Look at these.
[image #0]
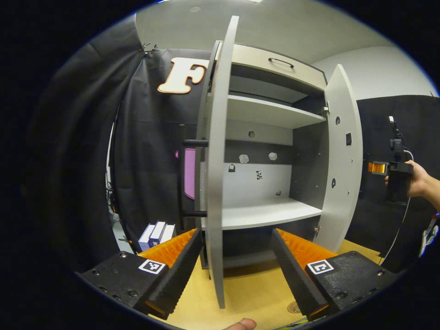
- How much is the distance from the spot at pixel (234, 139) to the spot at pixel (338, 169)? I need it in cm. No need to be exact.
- 48 cm.
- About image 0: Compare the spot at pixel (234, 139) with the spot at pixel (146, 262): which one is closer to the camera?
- The spot at pixel (146, 262).
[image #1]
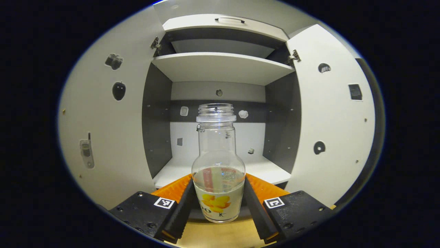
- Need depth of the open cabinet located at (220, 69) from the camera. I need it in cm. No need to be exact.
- 36 cm.
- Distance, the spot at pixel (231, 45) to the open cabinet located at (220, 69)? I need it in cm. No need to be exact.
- 18 cm.
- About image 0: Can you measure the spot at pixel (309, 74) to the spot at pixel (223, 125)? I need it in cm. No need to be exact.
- 61 cm.
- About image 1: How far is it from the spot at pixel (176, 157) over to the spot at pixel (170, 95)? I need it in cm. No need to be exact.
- 35 cm.
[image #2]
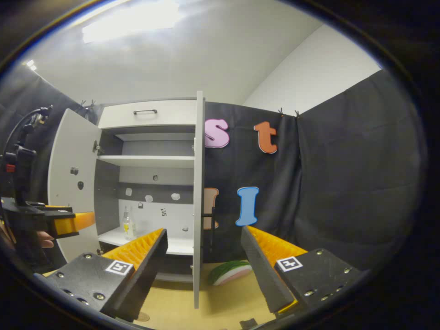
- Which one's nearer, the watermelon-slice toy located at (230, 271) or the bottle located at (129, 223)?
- The bottle.
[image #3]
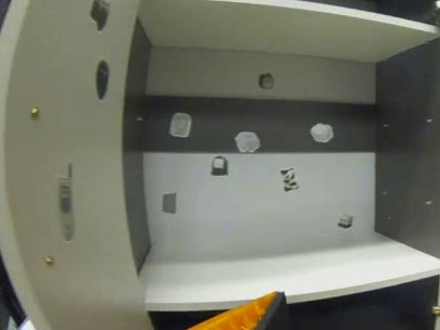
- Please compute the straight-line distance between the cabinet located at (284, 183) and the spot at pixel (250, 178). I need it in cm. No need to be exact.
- 7 cm.
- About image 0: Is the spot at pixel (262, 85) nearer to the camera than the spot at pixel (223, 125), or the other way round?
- The spot at pixel (223, 125).
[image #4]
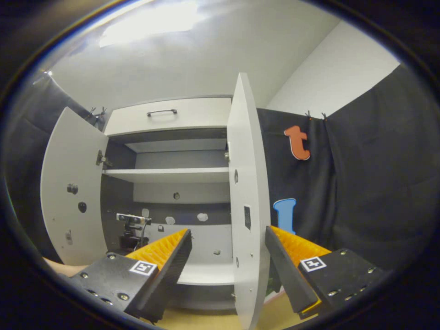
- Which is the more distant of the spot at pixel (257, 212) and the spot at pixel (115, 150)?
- The spot at pixel (115, 150).
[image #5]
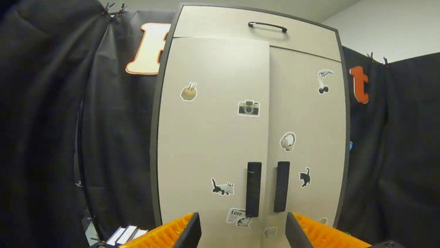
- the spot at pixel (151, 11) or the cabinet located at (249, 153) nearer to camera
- The cabinet located at (249, 153).
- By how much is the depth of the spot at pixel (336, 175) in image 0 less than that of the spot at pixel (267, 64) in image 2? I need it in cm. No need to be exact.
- 129 cm.
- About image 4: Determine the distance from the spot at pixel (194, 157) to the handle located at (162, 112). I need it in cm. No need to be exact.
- 31 cm.
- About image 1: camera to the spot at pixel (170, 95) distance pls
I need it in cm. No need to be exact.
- 48 cm.
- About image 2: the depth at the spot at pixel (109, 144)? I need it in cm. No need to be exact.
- 60 cm.
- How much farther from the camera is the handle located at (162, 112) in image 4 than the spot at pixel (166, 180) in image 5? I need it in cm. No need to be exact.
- 9 cm.
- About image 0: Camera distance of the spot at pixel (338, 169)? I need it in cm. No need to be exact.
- 40 cm.
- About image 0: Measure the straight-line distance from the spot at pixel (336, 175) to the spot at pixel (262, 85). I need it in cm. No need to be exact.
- 53 cm.
